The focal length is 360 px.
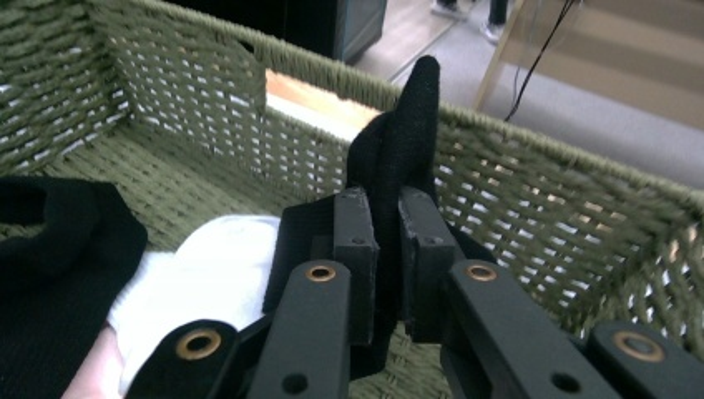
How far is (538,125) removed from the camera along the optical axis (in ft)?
5.60

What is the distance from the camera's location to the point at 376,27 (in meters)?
1.89

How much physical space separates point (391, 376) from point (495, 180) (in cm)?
11.9

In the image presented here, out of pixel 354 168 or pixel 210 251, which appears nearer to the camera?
pixel 354 168

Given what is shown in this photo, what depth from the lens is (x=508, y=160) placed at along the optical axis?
176 mm

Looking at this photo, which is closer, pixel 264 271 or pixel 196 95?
pixel 264 271

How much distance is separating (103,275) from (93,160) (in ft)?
0.43

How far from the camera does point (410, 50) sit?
2.03 meters

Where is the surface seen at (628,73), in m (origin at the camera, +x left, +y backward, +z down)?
(-0.887, -1.145, -0.400)

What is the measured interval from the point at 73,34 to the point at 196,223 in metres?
0.15

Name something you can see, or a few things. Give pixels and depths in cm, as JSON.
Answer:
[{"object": "black sock", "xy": [402, 142], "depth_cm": 11.6}]

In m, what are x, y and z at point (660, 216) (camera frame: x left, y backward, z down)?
(-0.135, -0.157, 0.008)

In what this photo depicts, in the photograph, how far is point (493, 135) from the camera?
6.75 inches

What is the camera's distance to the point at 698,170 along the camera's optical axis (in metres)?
1.57

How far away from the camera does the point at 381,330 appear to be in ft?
0.32

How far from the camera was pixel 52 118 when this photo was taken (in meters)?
0.25

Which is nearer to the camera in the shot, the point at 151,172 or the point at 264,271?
the point at 264,271

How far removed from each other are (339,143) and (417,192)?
0.11m
